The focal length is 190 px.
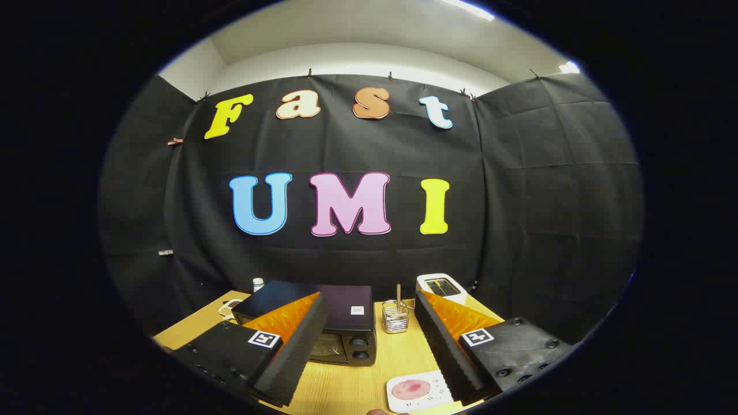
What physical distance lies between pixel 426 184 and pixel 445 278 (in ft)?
1.84

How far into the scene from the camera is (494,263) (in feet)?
3.10

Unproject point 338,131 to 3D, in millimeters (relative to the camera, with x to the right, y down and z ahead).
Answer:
(-178, -482, 849)

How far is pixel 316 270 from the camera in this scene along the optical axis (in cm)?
82.5

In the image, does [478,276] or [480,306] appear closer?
[480,306]

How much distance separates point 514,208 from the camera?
873mm

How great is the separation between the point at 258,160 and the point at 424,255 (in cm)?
100.9

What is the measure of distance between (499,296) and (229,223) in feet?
5.18

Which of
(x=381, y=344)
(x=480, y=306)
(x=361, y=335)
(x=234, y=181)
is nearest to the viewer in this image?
(x=361, y=335)

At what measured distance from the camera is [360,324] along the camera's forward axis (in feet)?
1.02

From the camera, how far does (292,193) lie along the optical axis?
0.81 m

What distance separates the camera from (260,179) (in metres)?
0.78

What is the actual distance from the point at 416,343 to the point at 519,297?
31.36 inches

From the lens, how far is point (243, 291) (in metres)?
0.74

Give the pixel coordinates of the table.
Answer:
(357, 380)

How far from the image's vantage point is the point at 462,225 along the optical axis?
987mm

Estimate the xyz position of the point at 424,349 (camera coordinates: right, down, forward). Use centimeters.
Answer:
(14.2, 43.4, 38.8)

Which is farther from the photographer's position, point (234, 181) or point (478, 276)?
point (478, 276)
